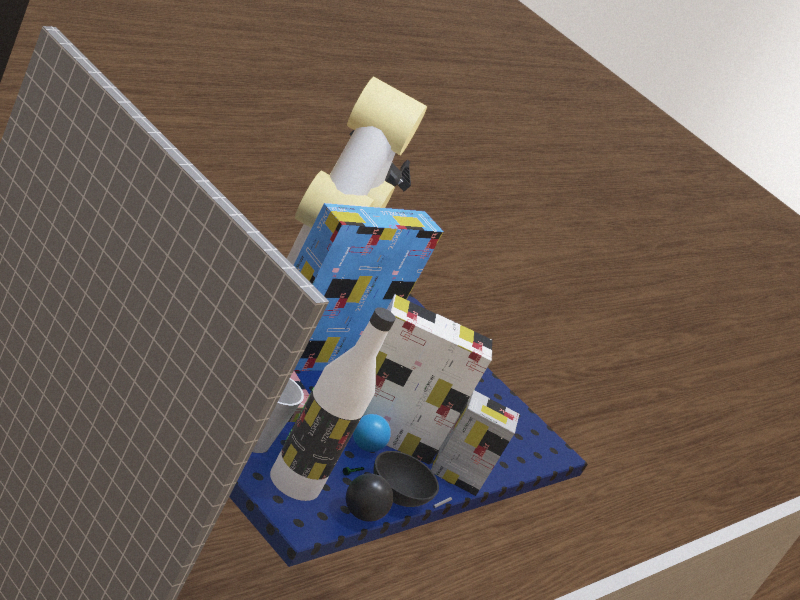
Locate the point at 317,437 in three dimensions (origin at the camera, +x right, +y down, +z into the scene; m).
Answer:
(-0.111, 0.186, 1.944)

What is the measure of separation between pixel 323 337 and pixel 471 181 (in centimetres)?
289.2

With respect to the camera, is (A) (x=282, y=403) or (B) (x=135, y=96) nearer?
(A) (x=282, y=403)

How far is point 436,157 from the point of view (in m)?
5.11

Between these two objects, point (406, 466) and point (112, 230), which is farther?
point (406, 466)

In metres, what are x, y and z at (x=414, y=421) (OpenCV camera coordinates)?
(0.022, 0.184, 2.179)

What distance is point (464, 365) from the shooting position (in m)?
2.13

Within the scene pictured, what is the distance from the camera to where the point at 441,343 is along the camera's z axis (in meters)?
2.11

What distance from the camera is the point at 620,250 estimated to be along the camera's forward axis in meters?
5.17

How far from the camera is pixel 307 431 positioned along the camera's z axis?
1948 millimetres

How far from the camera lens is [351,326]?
2.27 meters

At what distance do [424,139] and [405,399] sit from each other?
123.20 inches

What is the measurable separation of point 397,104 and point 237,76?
2719 millimetres

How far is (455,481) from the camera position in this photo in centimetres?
219.5

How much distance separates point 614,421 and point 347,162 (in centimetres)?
198.3

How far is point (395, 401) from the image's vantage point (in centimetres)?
216.6

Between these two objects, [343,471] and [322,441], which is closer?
[322,441]

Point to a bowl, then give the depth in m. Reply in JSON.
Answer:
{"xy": [406, 478], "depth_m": 2.137}
